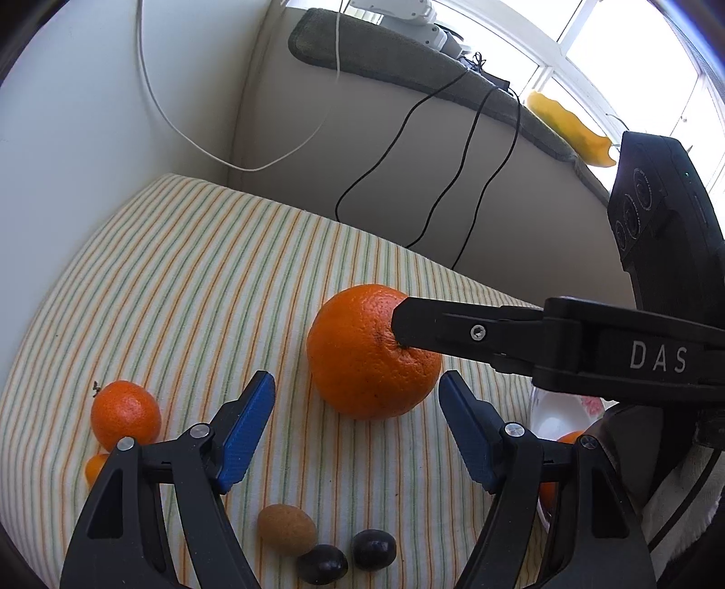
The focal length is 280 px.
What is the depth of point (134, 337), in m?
0.120
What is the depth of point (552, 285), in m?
0.469
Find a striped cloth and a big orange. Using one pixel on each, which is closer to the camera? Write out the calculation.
Striped cloth: at (202, 285), depth: about 15.8 cm
Big orange: at (366, 375), depth: about 11.8 cm
Compare the depths: 11.8 < 15.8
Closer to the camera: big orange
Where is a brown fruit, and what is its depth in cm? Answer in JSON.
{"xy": [285, 528], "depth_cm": 8.4}
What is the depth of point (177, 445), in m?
0.062
